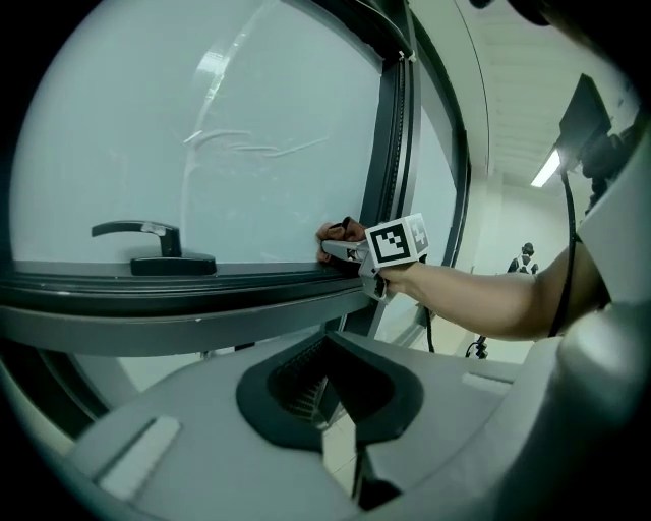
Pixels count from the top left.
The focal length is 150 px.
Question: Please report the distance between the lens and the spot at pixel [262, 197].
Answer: 24.3 cm

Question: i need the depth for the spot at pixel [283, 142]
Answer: 23.2 cm

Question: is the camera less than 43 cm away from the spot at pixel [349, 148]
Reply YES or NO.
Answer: YES

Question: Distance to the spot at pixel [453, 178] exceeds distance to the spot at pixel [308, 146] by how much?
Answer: 88.2 cm

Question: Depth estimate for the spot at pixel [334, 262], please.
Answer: 33.8 cm

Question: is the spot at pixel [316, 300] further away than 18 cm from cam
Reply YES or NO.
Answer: YES

